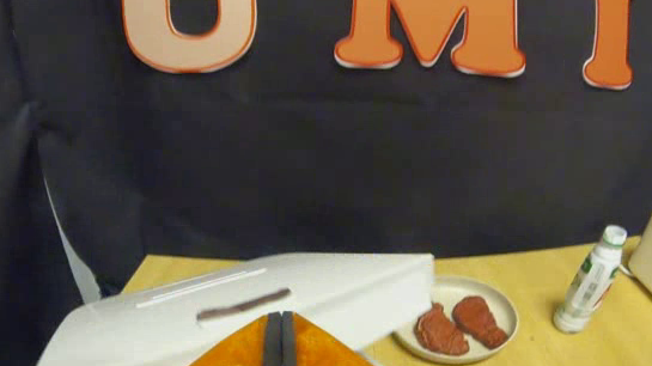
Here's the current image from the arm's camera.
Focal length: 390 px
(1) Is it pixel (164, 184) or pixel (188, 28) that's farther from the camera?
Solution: Pixel (164, 184).
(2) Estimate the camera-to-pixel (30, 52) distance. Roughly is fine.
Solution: 22 inches.
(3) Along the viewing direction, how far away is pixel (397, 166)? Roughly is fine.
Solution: 26 inches.
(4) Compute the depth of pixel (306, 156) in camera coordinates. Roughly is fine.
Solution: 26 inches.
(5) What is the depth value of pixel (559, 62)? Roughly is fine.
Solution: 23 inches.
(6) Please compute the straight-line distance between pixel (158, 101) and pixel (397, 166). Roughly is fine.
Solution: 18 inches.
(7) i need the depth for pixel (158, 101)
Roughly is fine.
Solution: 25 inches.
